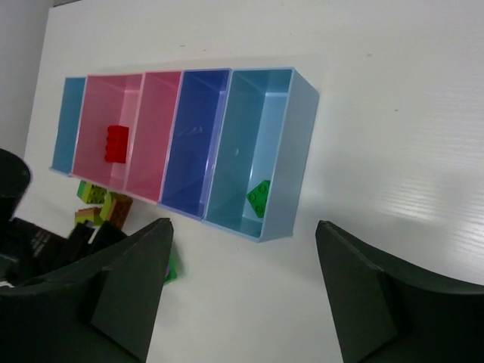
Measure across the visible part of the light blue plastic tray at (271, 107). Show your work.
True span ≈ 9.5 cm
Edges: (219, 144), (305, 160)
Span in the image = √((305 - 219)² + (160 - 144)²) = 87 px
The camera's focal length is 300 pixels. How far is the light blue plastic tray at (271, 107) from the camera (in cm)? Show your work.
Distance from the camera = focal length × true span / span in the image = 300 × 9.5 / 87 = 32.8 cm
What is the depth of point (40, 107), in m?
0.733
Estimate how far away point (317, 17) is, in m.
0.341
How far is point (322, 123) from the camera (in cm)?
32.8
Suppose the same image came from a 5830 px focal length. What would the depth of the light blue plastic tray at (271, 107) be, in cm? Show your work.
Distance from the camera = focal length × true span / span in the image = 5830 × 9.5 / 87 = 636.6 cm
